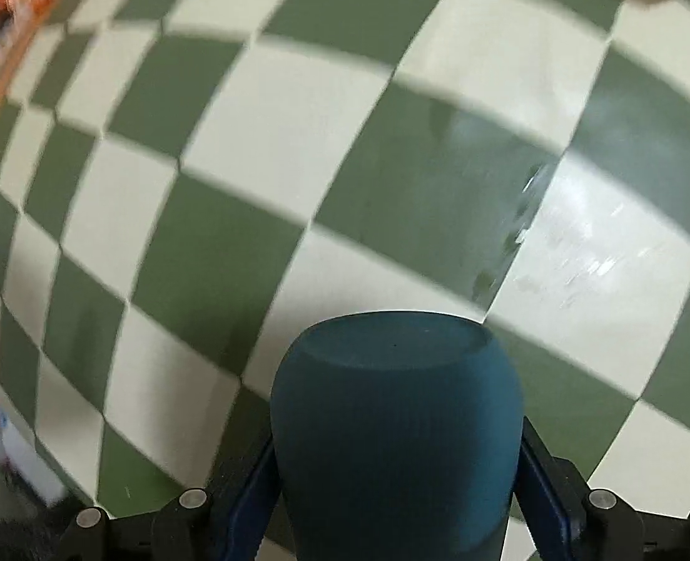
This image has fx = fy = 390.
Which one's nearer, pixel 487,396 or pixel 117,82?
Of pixel 487,396 and pixel 117,82, nearest the camera position is pixel 487,396.
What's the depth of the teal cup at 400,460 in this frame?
The image puts the teal cup at 400,460 at a depth of 2.8 in.
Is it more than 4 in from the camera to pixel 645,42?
yes
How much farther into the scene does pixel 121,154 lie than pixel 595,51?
The distance from the camera to pixel 121,154 exceeds that to pixel 595,51 by 2.2 in.
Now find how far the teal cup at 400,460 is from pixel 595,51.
distance from pixel 595,51 to the teal cup at 400,460 is roughly 7.5 in
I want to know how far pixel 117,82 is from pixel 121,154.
Pixel 121,154 lies at a distance from pixel 117,82 of about 2.3 in.
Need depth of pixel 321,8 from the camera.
From the look of it, pixel 321,8 is 6.4 in from the camera.
